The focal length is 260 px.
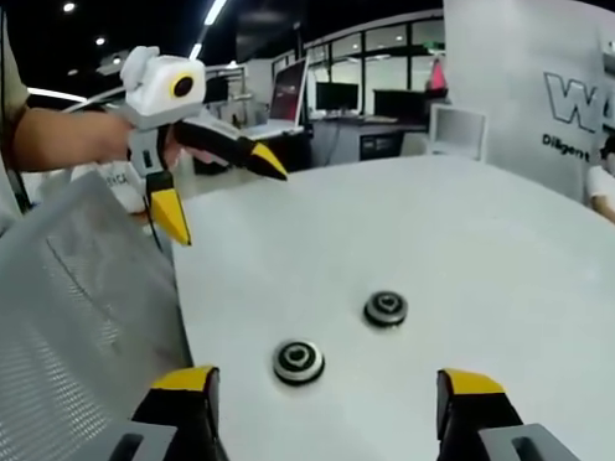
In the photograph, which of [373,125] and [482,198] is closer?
[482,198]

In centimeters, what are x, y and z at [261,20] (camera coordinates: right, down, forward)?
(-16.6, -68.1, 63.9)

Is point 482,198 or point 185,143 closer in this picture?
point 185,143

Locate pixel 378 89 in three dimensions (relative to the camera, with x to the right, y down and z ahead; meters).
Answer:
(0.928, -1.924, 3.100)

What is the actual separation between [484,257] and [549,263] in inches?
5.85

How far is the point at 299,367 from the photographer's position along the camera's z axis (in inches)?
7.29

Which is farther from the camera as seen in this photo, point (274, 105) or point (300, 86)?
point (274, 105)

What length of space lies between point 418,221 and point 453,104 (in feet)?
7.492

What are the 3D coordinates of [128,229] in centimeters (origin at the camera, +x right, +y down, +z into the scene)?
(-24.3, -0.3, 29.6)

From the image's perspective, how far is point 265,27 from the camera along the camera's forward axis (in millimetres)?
621

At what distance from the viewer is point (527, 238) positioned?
1.234ft

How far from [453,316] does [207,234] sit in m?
0.385

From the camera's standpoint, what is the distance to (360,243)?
38.2 cm

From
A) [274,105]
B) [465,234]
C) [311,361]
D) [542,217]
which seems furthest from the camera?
[274,105]

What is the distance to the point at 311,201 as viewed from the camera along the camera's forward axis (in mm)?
533

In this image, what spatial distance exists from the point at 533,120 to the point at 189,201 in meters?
2.571

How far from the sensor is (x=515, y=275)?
0.289 meters

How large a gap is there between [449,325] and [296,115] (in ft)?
2.287

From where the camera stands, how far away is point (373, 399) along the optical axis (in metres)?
0.172

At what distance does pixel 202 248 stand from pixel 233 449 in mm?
303

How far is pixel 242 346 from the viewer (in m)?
0.226

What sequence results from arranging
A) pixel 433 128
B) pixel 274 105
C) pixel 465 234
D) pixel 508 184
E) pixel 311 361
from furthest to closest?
pixel 433 128
pixel 274 105
pixel 508 184
pixel 465 234
pixel 311 361

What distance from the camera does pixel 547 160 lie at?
152.3 centimetres
